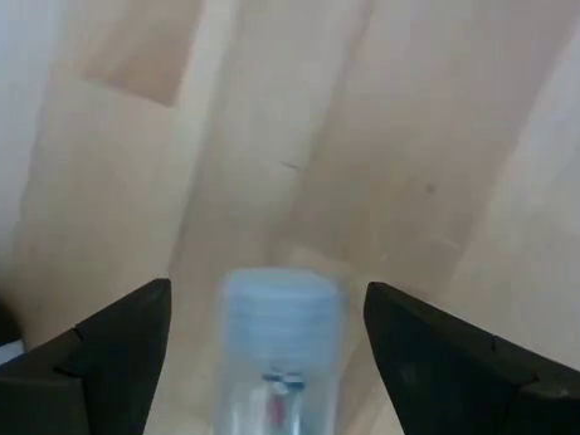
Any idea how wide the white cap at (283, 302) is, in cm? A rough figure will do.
Around 4 centimeters.
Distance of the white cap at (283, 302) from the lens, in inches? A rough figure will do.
Around 5 inches.
